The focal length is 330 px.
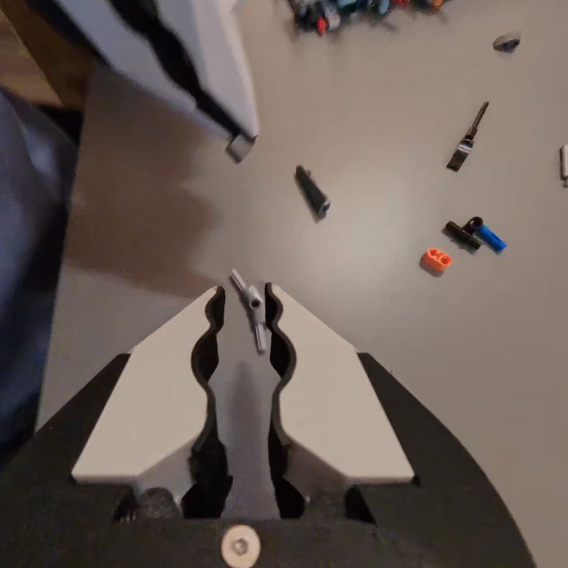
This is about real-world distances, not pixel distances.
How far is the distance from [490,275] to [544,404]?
3.05 inches

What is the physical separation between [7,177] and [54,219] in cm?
3.6

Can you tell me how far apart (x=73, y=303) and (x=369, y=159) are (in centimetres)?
22.2

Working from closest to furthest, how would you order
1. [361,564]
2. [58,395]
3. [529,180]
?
[361,564] < [58,395] < [529,180]

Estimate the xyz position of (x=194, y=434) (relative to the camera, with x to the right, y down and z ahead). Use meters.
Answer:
(-0.019, 0.033, 0.065)

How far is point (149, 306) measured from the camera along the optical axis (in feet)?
0.654

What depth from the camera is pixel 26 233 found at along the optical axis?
0.190 metres

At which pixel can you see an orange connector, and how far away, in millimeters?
(436, 261), 213 millimeters

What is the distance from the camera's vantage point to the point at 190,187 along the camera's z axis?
0.763ft

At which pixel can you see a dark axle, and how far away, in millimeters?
[312,193], 226 millimeters

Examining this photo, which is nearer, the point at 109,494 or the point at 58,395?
the point at 109,494

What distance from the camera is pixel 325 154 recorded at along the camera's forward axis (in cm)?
24.7

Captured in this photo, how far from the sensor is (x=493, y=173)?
0.808 feet

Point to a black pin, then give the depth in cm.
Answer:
(468, 138), 24.9 cm

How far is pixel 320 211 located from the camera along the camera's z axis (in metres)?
0.223

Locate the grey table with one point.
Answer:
(383,352)

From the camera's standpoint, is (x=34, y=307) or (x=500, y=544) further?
(x=34, y=307)

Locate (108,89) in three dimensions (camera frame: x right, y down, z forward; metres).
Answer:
(-0.140, -0.150, 0.261)

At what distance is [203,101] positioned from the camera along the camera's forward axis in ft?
0.461

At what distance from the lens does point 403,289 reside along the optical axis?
0.213m
